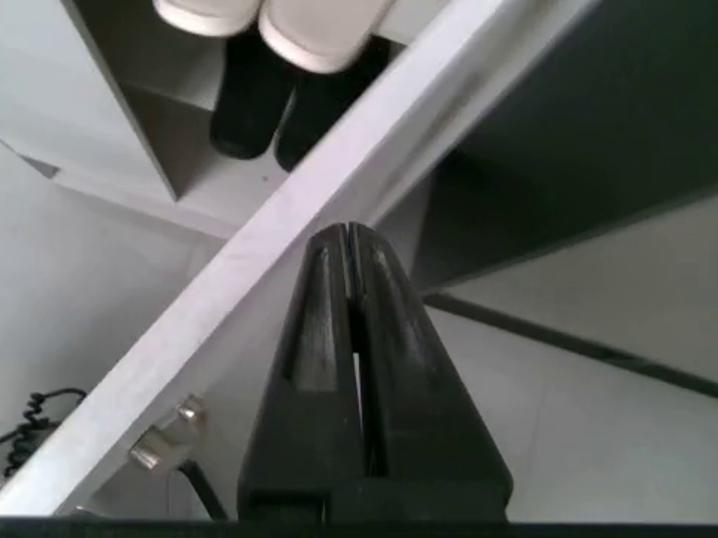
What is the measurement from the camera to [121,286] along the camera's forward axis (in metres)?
0.869

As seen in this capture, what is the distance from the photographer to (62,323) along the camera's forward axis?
2.808ft

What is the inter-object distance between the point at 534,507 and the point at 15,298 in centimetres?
107.4

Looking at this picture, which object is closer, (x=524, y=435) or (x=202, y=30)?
(x=202, y=30)

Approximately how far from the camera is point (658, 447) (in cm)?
105.0

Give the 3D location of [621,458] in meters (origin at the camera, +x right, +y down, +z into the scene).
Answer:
(0.524, 0.381, 1.032)

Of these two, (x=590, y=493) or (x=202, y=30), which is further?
(x=590, y=493)

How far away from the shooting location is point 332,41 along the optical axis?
1.157 feet

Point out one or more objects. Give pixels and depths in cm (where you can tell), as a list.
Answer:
- open door (316,165)
- black slippers (244,103): 56.4 cm
- white slippers (314,23)

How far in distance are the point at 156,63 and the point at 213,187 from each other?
0.238 meters

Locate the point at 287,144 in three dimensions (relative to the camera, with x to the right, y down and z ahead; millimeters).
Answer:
(-87, -149, 576)

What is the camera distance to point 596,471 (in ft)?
3.351

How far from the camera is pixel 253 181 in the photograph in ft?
2.613

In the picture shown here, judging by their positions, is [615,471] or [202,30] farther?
[615,471]

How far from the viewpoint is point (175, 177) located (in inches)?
30.52

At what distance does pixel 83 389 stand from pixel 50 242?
28.0 cm

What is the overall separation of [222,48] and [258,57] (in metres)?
0.057

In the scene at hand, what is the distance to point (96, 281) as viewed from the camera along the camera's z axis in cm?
86.3
